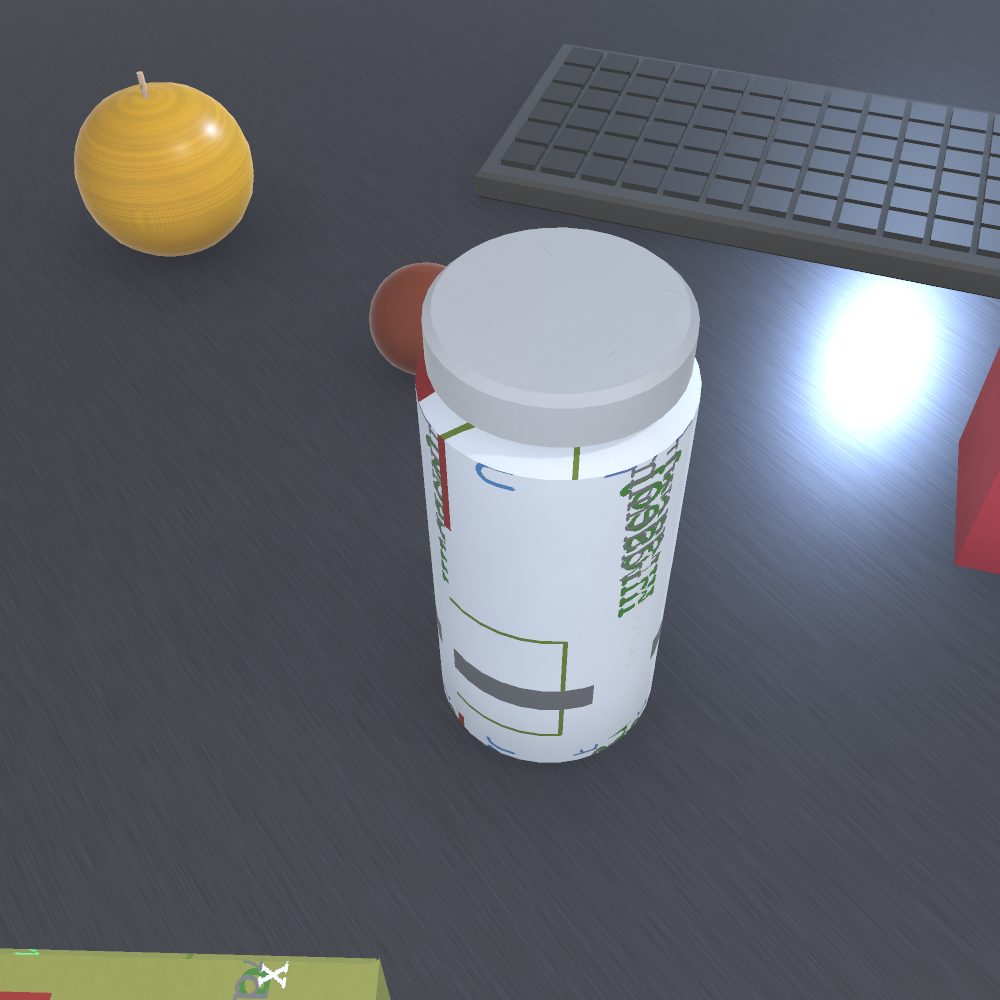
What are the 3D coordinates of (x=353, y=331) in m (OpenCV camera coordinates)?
(-0.060, -0.069, 0.456)

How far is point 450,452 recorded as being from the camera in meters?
0.238

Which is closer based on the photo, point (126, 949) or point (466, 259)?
point (466, 259)

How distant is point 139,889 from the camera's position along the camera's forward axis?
30.3 cm

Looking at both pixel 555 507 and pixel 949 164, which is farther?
pixel 949 164

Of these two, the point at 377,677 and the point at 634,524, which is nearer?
the point at 634,524

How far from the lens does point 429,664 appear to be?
0.350 m

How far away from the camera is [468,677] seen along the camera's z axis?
303 millimetres

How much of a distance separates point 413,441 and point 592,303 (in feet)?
0.613

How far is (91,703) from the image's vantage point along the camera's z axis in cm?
34.2

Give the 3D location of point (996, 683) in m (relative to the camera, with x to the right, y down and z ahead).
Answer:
(0.153, 0.056, 0.343)

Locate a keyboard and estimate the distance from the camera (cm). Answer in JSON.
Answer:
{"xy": [759, 166], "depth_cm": 50.7}

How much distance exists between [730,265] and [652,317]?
0.266 m

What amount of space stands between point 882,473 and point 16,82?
1.599 feet

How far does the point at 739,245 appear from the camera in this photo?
0.487 meters

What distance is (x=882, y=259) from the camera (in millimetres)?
468

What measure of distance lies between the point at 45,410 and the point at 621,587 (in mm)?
266

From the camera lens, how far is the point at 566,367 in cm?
22.3
